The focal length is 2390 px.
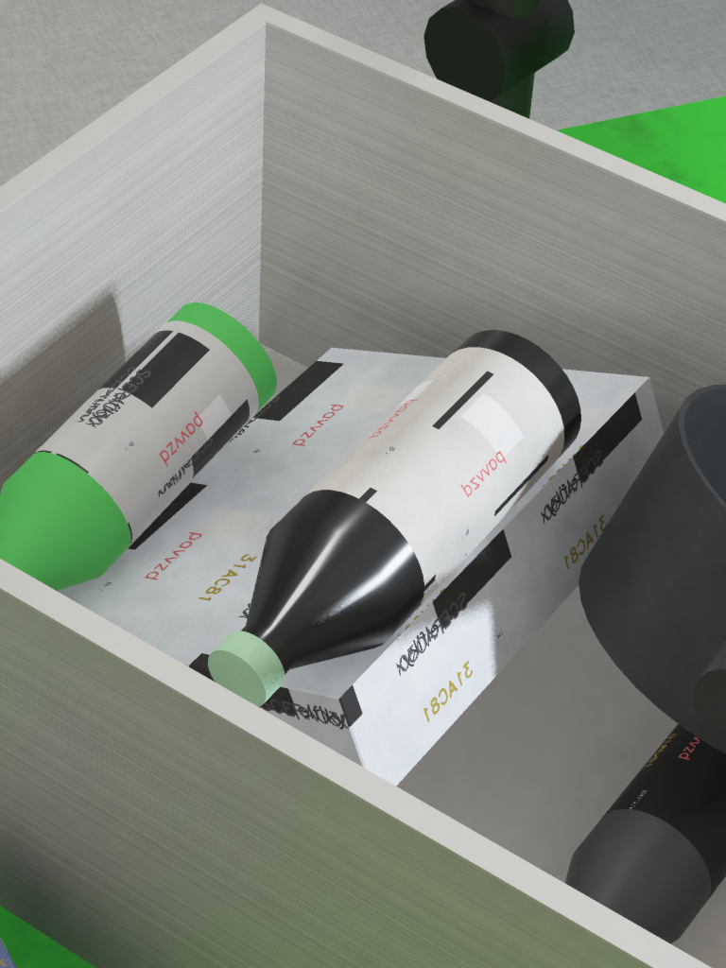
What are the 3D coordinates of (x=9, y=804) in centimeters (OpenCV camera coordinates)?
(-15.2, 13.8, 102.9)

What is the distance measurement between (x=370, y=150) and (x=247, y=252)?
116 millimetres

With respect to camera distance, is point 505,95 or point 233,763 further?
point 505,95

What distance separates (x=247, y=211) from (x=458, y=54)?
0.163 metres

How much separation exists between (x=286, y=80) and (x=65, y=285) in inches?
6.64

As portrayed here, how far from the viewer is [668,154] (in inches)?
60.65

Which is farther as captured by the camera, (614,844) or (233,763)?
(614,844)

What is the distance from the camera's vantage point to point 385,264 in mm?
1281

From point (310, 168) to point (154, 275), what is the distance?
10.3cm

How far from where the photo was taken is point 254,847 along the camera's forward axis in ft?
3.047

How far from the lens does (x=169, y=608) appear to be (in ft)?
3.645

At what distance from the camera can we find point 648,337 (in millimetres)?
1197

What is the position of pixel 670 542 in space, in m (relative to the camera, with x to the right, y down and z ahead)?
(0.134, 0.025, 1.039)

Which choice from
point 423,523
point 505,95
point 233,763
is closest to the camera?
point 233,763

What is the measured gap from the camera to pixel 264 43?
1.240 m

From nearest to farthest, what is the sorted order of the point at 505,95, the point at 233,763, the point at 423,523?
the point at 233,763 → the point at 423,523 → the point at 505,95

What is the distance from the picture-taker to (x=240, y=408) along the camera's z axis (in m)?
1.176

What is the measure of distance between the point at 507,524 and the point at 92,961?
0.271 m

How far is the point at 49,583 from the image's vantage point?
1.122 meters

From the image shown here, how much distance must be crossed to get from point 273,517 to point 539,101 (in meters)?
1.780

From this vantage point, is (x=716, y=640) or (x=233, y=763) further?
(x=716, y=640)

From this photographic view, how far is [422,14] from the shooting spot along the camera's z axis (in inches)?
117.24

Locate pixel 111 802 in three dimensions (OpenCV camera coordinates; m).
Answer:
(-0.103, 0.130, 0.976)
